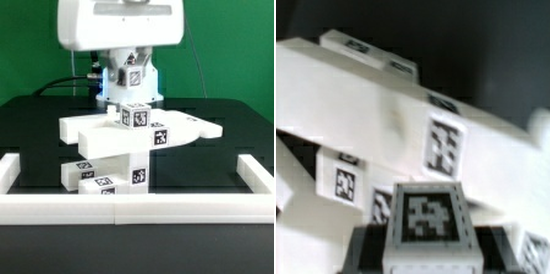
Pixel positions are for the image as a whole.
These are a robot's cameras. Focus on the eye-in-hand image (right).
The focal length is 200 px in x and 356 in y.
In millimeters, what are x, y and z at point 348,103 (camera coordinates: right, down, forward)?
(-40, -12, 122)

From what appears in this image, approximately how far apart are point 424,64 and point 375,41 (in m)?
0.055

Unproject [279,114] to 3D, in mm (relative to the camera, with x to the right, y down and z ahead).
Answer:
(-84, -8, 123)

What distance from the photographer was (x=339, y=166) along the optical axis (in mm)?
206

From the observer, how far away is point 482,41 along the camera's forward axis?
21.5cm

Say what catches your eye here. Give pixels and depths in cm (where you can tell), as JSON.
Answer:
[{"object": "large white slab", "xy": [373, 108], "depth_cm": 12.3}, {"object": "tagged cube", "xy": [425, 223]}, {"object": "square tag", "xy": [443, 145], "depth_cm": 12.9}]

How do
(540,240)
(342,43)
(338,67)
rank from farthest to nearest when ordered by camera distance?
1. (342,43)
2. (540,240)
3. (338,67)

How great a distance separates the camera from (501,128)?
0.439ft

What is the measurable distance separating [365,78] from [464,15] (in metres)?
0.134

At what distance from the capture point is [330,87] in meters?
0.120

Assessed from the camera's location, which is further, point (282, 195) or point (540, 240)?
point (282, 195)

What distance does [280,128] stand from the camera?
125mm

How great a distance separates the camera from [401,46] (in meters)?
0.216

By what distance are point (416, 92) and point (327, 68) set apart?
5.7cm

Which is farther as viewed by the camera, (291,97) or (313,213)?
(313,213)

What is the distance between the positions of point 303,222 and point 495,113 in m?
0.204

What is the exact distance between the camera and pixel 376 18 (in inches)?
8.28

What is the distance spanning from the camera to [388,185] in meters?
0.134
